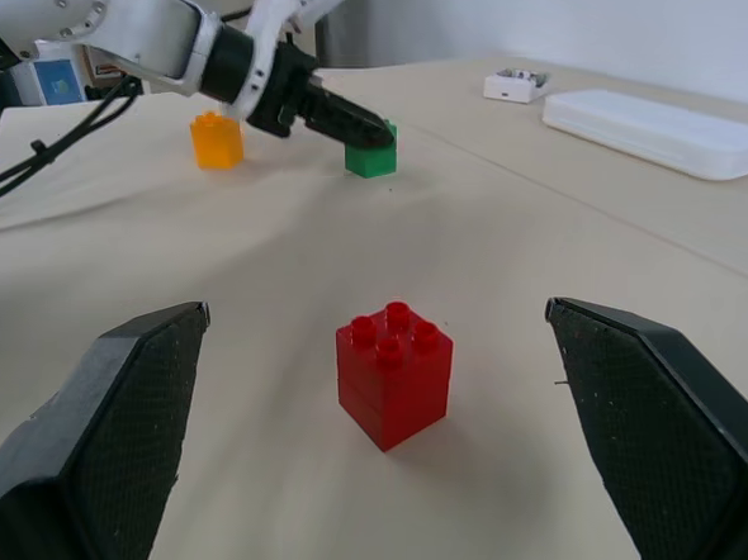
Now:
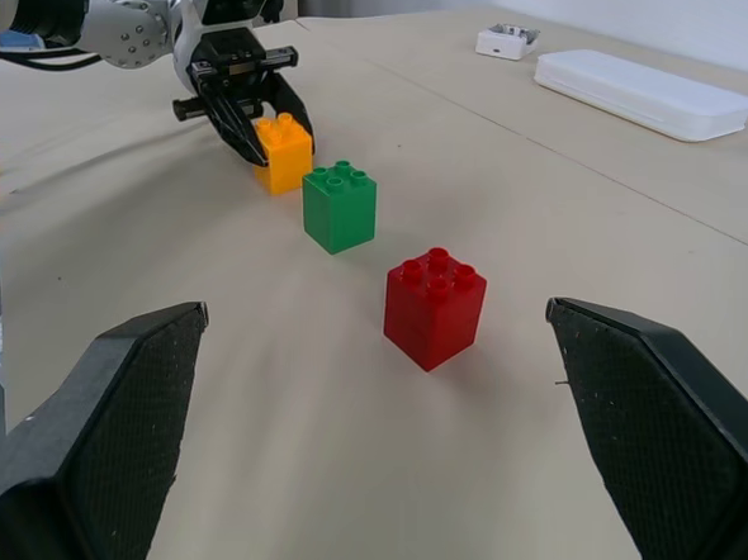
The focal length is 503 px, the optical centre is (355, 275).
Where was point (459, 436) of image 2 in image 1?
[414, 540]
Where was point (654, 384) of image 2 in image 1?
on the gripper
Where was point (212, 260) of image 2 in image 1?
hidden
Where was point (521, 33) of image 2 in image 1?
[531, 77]
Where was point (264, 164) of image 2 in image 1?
moved
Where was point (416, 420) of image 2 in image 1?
[363, 516]
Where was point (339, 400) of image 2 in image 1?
[272, 488]
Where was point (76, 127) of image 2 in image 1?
[63, 176]
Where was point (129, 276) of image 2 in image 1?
[72, 332]
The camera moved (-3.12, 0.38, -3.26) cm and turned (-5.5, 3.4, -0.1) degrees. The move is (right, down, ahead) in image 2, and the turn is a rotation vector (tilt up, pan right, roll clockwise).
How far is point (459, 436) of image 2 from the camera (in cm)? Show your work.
In image 1: (414, 540)
Lens distortion: small
Without the rotation = (414, 540) rotated by (5.5, -3.4, 0.1) degrees = (382, 480)
Shift in x = 382 - 459 = -77 px
Pixels from centre = 382 - 355 = 27 px
Depth = (focal length * move right - pixels from centre * move ahead) / shift = (503 * (-3.12) - 27 * (-3.26)) / (-77) = (-1569.36 - (-88.02)) / (-77) = -1481.34 / (-77) = 19.2 cm
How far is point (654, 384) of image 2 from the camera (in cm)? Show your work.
In image 1: it moves with the camera, so can't triangulate
Depth by eye ~ 6.9 cm
